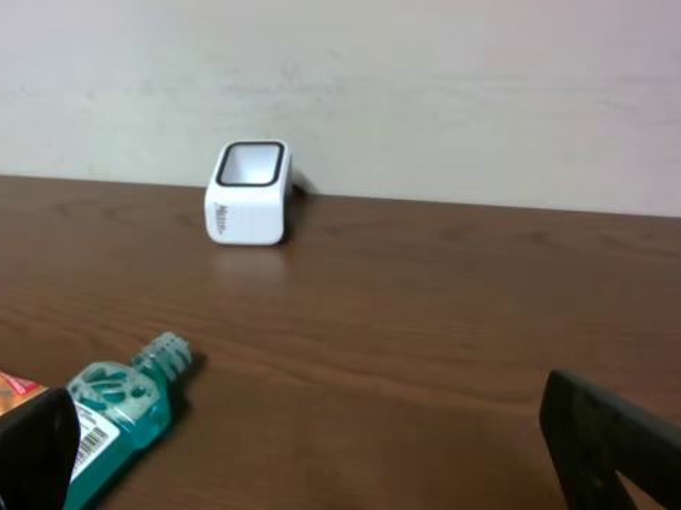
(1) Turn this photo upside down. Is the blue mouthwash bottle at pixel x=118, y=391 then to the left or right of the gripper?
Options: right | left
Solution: right
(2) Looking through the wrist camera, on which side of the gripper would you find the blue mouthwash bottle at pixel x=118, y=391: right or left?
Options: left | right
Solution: left
